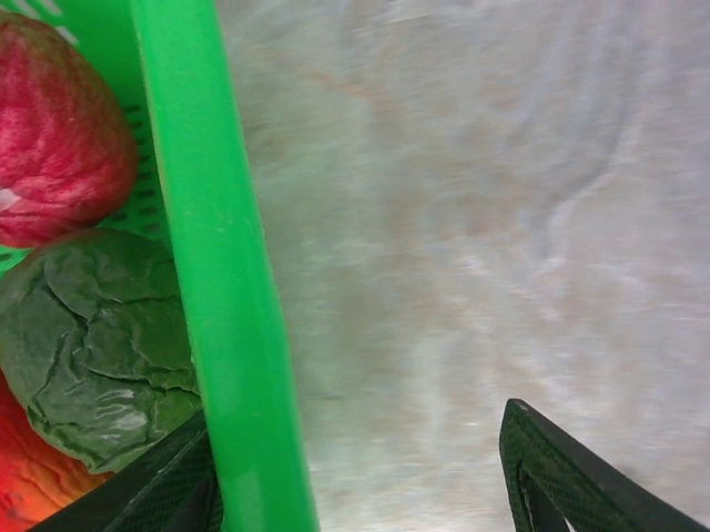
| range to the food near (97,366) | 103 millimetres. |
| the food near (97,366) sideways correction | 65 millimetres left. |
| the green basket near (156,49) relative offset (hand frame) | 36 millimetres left, 74 millimetres up and 10 millimetres forward. |
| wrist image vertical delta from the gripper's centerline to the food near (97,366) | 6 millimetres up. |
